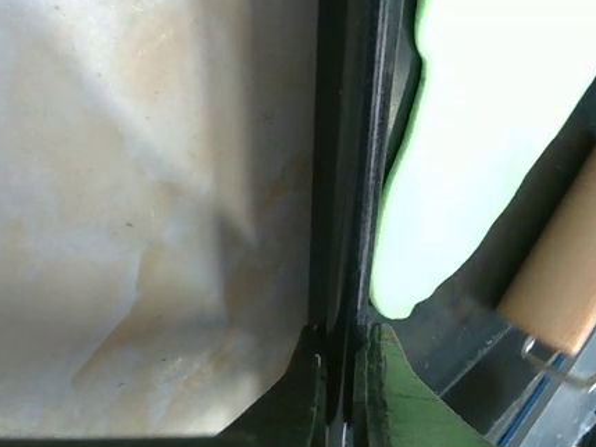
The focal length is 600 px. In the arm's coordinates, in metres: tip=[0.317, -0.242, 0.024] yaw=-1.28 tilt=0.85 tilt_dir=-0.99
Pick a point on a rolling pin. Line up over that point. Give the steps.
Rolling pin: at (586, 250)
Where the gripper would land: (313, 313)
Error right in the picture ≈ 0.144 m
Error up in the picture ≈ -0.048 m (measured parallel to the ground, though from here the point appears above the landing spot)
Picture right, in the arm's axes = (cos(yaw), sin(yaw)) = (cos(-1.28), sin(-1.28)) = (0.287, -0.958)
Picture up, in the arm's axes = (-sin(yaw), cos(yaw)) = (0.958, 0.287)
Move = error right × picture right + error up × picture up = 0.144 × (0.287, -0.958) + (-0.048) × (0.958, 0.287) = (-0.005, -0.152) m
Target = tip + move = (0.317, -0.242) + (-0.005, -0.152) = (0.312, -0.394) m
Length of the move = √((-0.005)² + (-0.152)²) = 0.152 m
Already lined up (within 0.02 m)? 0.152 ≥ 0.02, so no
